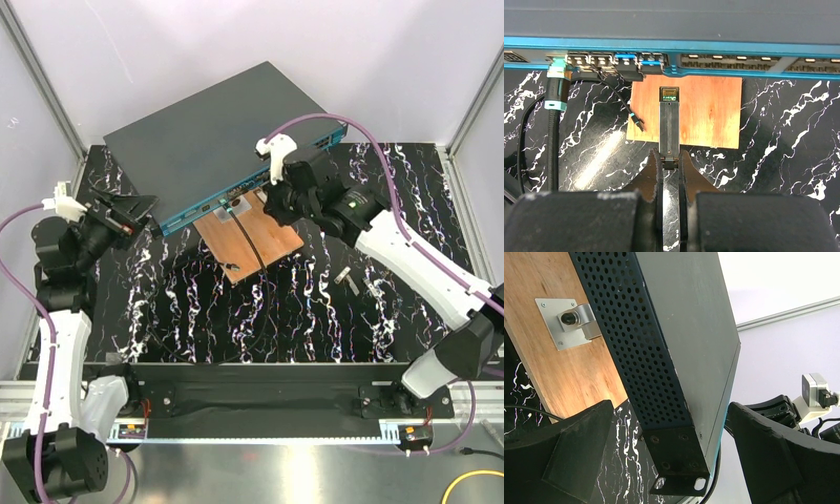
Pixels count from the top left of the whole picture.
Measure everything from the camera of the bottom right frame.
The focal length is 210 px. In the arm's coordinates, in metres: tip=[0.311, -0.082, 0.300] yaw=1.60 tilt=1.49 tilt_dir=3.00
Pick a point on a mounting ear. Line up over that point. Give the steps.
Mounting ear: at (677, 462)
Spot straight below the gripper: (670, 406)
Gap right in the image ≈ 0.025 m
Gap up in the image ≈ -0.036 m
Image right, in the arm's axes = (cos(yaw), sin(yaw)) = (cos(1.60), sin(1.60)) = (-0.029, 1.000)
Image up, in the arm's axes = (-sin(yaw), cos(yaw)) = (-1.000, -0.029)
Move = gap right × image right + gap up × image up = 0.025 × (-0.029, 1.000) + (-0.036) × (-1.000, -0.029) = (0.035, 0.026) m
Goal = tip + move = (0.311, -0.082) + (0.035, 0.026) = (0.346, -0.056) m
Distance to move = √(0.035² + 0.026²) = 0.044 m
Lined up before the move (within 0.02 m)? 0.044 ≥ 0.02, so no
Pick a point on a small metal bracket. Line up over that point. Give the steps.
Small metal bracket: at (567, 323)
Spot straight below the gripper: (670, 406)
Gap right in the image ≈ 0.044 m (measured parallel to the ground, though from here the point appears left of the landing spot)
Gap up in the image ≈ 0.230 m
Image right, in the arm's axes = (cos(yaw), sin(yaw)) = (cos(1.60), sin(1.60)) = (-0.029, 1.000)
Image up, in the arm's axes = (-sin(yaw), cos(yaw)) = (-1.000, -0.029)
Move = gap right × image right + gap up × image up = 0.044 × (-0.029, 1.000) + 0.230 × (-1.000, -0.029) = (-0.231, 0.037) m
Goal = tip + move = (0.311, -0.082) + (-0.231, 0.037) = (0.080, -0.045) m
Distance to move = √((-0.231)² + 0.037²) = 0.234 m
Lined up before the move (within 0.02 m)? 0.234 ≥ 0.02, so no
